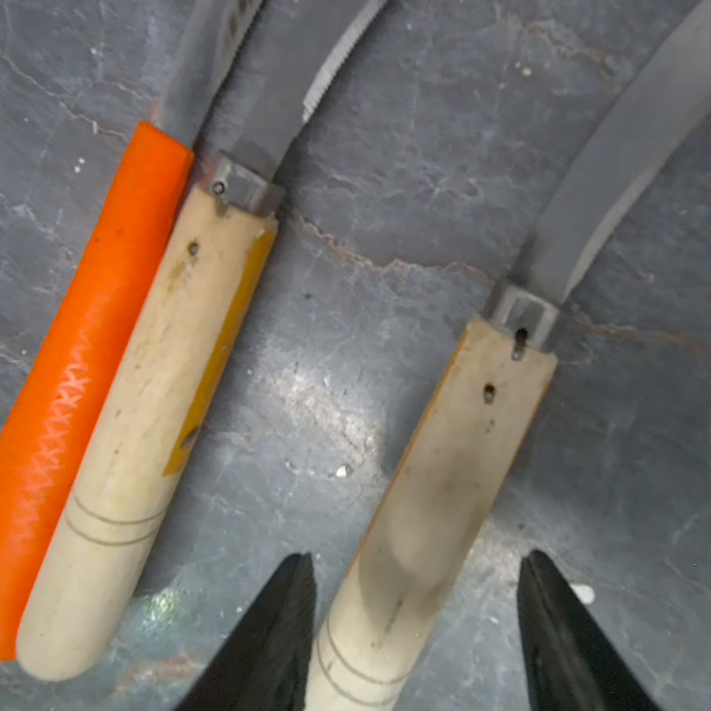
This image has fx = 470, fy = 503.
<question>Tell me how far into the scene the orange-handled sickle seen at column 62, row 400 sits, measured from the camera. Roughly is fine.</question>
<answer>0.12 m</answer>
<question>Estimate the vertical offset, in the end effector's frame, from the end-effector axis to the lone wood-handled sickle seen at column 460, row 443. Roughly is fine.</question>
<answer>Up 0.02 m</answer>
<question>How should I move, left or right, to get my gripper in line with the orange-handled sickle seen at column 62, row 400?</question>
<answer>Left</answer>
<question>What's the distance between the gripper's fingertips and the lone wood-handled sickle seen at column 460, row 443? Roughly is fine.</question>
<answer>0.03 m</answer>
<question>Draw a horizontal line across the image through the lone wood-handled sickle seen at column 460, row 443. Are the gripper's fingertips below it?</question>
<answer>Yes</answer>
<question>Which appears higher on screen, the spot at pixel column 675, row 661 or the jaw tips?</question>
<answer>The jaw tips</answer>
